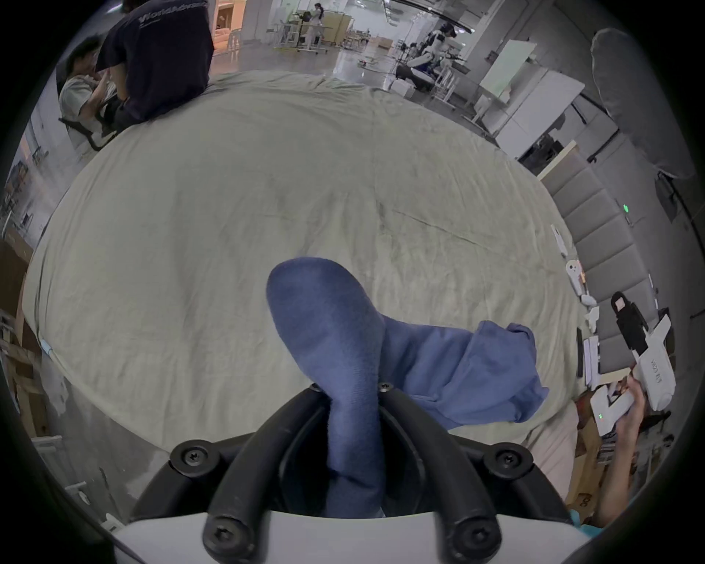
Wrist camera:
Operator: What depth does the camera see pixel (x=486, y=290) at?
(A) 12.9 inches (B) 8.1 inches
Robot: (A) 12.9 inches
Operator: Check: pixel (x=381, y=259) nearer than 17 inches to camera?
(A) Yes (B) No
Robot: (A) Yes
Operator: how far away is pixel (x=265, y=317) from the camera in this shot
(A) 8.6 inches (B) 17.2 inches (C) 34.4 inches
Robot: (A) 8.6 inches
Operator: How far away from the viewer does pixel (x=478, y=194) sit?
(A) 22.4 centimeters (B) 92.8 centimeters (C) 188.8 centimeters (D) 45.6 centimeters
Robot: (D) 45.6 centimeters
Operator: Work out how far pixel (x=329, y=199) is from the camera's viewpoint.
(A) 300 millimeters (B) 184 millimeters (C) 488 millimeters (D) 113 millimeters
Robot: (A) 300 millimeters
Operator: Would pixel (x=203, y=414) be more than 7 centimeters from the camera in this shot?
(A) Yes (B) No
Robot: (A) Yes
